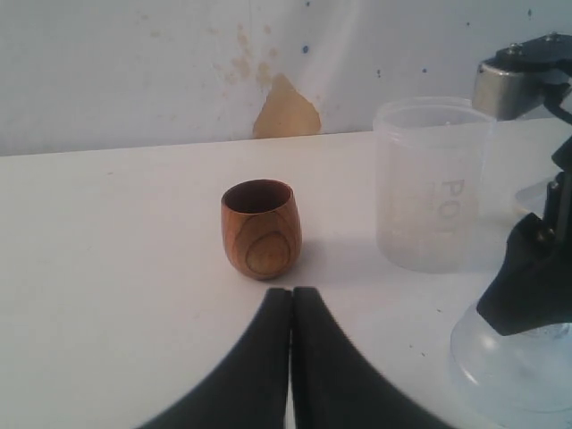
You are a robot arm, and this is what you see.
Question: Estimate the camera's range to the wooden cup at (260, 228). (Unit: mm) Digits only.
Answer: 373

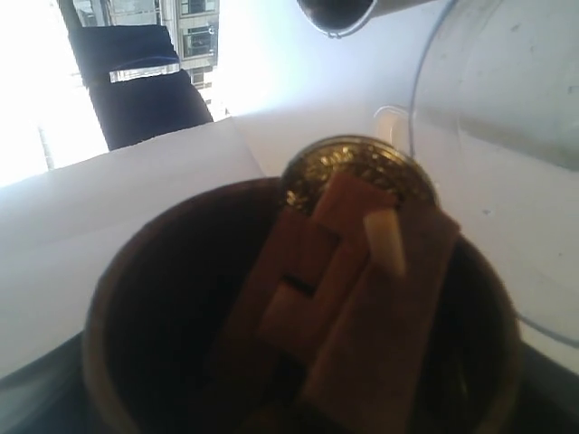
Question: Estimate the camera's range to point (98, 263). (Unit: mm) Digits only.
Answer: 596

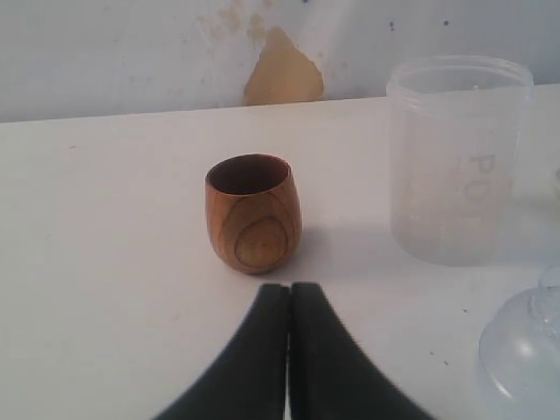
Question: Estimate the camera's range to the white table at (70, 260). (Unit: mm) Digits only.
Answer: 444

